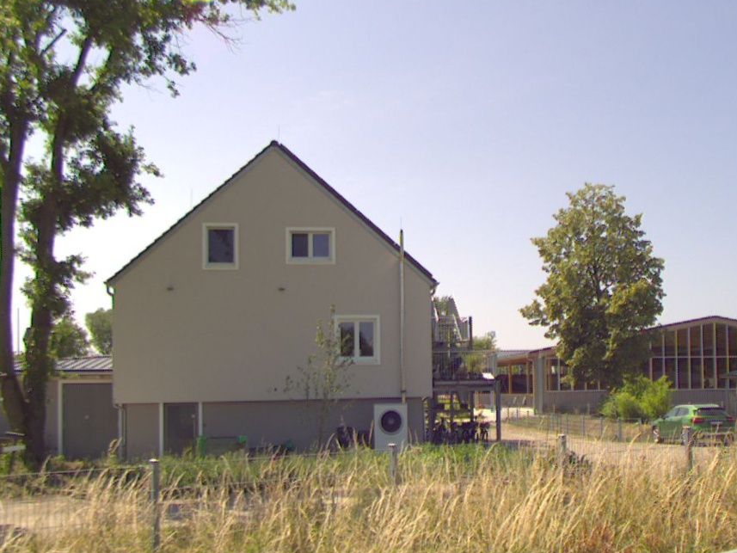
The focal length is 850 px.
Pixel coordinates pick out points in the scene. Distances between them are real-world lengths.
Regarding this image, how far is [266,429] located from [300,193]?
311 inches

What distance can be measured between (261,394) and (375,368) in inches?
156

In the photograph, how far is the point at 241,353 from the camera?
95.4 feet

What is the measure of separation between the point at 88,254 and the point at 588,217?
120 feet

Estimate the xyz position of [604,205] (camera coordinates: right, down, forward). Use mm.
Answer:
(15349, -4370, 55488)

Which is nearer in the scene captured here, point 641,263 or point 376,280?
point 376,280

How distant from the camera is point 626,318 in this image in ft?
168

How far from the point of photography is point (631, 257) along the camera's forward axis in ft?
175

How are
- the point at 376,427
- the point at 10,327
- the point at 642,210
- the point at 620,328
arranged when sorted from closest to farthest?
the point at 10,327, the point at 376,427, the point at 620,328, the point at 642,210

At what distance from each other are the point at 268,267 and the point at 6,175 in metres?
9.50

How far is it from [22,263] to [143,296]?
20.9 feet

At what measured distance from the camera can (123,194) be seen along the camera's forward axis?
23875 mm

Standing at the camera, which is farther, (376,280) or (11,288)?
(376,280)

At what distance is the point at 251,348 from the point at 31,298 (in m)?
8.88

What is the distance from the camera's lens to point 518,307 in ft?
186

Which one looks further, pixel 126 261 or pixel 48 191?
pixel 126 261

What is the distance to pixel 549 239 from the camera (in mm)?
57590

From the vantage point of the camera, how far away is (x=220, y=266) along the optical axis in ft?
96.4

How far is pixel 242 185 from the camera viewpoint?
1173 inches

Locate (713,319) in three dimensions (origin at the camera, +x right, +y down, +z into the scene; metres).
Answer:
(28.29, 3.36, 68.93)

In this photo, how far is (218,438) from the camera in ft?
95.0

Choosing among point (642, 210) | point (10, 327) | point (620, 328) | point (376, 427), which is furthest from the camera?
point (642, 210)

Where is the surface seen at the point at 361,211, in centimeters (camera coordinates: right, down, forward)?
(-22, -215, 3019)
